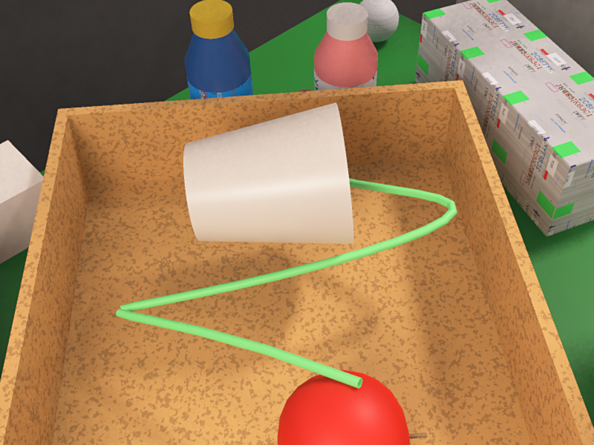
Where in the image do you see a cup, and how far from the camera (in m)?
(272, 182), 0.425 m

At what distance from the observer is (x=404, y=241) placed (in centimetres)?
45.0

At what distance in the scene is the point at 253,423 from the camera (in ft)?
1.469

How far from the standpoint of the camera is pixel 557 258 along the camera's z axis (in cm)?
53.1

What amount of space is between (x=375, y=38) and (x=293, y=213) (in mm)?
324

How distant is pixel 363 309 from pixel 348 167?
139 mm

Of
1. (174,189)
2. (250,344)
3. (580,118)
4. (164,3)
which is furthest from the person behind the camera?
(164,3)

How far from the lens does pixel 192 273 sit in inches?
20.73

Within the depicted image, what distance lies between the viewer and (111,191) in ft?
1.914

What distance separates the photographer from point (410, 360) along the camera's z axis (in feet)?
1.556

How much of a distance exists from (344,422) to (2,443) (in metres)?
0.170

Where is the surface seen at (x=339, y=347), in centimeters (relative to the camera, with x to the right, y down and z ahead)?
(2.8, 8.2, 48.2)

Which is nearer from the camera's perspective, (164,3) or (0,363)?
(0,363)

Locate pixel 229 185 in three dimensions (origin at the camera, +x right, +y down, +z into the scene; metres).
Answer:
(-0.039, -0.022, 0.429)

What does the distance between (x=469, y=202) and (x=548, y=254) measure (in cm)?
6.9

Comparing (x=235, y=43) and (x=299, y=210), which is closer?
(x=299, y=210)

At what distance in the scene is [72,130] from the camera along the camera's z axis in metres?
0.545

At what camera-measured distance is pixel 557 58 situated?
570mm
